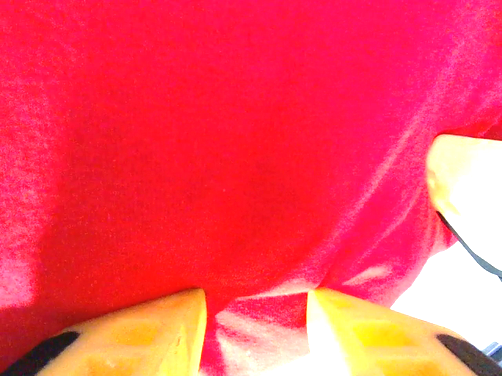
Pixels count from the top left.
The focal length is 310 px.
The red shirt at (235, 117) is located 5.1 centimeters from the end effector's fingertips.
